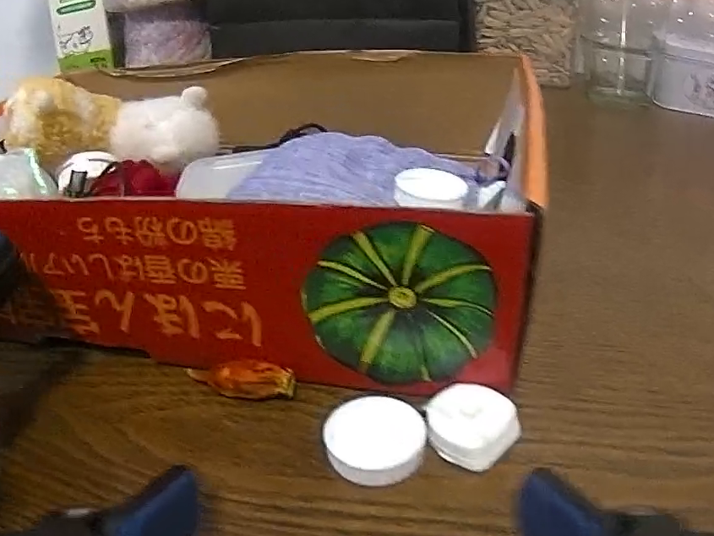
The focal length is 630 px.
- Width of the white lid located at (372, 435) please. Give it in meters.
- ~0.031 m
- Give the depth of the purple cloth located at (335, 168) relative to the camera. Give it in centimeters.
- ~26.3 cm
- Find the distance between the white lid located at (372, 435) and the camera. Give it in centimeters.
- ~18.9 cm
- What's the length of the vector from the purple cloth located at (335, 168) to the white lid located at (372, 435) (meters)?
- ~0.126 m
